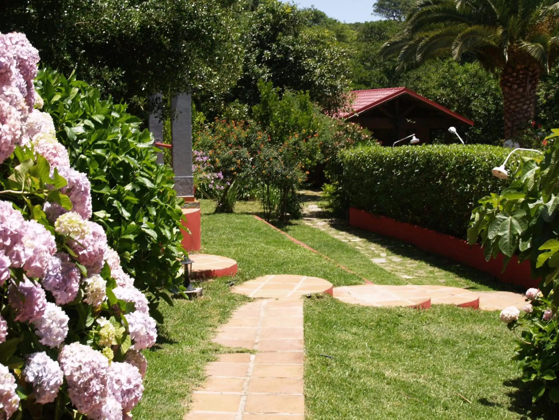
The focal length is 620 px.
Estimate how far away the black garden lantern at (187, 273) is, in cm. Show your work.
Endpoints: (186, 256), (190, 291)
True span: about 37.6 cm
Span in pixels = sqrt((190 - 186)^2 + (291 - 256)^2) = 35 px
Depth = focal length * true span / span in pixels = 620 * 37.6 / 35 = 666.1 cm
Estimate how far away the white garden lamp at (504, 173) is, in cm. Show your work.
Endpoints: (494, 176), (534, 149)
True span: about 34.4 cm
Span in pixels = sqrt((534 - 494)^2 + (176 - 149)^2) = 48 px
Depth = focal length * true span / span in pixels = 620 * 34.4 / 48 = 444.3 cm
